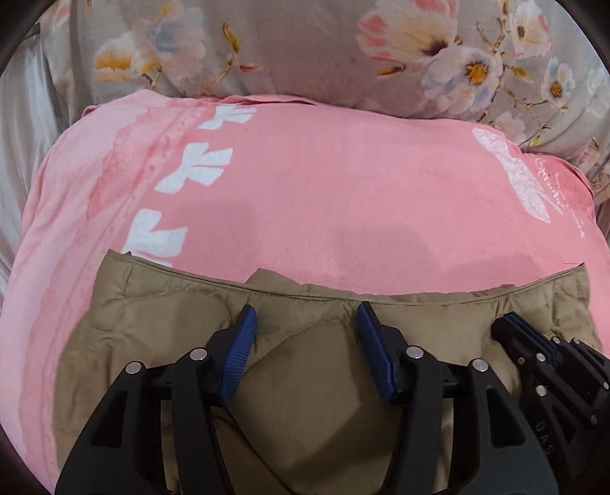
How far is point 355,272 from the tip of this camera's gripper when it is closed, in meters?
0.09

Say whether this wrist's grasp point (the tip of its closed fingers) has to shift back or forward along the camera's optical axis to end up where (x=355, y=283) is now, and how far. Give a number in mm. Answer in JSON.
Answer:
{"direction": "forward", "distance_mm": 67}

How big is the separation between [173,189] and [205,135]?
0.412 ft

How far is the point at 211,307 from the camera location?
12.5cm

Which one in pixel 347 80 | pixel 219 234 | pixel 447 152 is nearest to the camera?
pixel 219 234

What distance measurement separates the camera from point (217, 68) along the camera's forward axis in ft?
1.10

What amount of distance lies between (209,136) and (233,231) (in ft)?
0.68

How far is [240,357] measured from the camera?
84 millimetres

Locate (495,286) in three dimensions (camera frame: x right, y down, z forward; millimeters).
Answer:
(202, 41, 185)

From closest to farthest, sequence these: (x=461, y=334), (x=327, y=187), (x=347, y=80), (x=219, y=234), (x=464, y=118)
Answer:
(x=461, y=334), (x=219, y=234), (x=327, y=187), (x=347, y=80), (x=464, y=118)

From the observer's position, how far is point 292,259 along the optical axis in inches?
8.32

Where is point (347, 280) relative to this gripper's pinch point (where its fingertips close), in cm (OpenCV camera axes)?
(3.7, -0.6, 6.8)

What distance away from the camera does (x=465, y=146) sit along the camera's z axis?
347 millimetres

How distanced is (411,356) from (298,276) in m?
0.14

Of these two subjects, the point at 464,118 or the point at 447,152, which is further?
the point at 464,118

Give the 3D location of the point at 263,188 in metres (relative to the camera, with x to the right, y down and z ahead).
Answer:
(-0.048, -0.068, 0.264)

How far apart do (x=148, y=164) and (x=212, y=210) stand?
169mm

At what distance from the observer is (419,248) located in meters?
0.22

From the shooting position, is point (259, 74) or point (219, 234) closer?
point (219, 234)

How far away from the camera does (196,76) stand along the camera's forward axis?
34.7 centimetres

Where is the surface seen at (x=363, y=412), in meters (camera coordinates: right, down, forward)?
(0.024, 0.067, 0.076)

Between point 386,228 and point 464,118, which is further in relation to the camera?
point 464,118

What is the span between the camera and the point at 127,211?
24.1cm

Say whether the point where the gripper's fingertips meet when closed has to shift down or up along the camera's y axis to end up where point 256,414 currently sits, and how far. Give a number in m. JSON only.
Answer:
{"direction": "down", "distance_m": 0.036}

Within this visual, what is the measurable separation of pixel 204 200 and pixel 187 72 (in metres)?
0.34

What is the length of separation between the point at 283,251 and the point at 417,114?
0.44 metres

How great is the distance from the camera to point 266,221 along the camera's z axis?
0.775ft
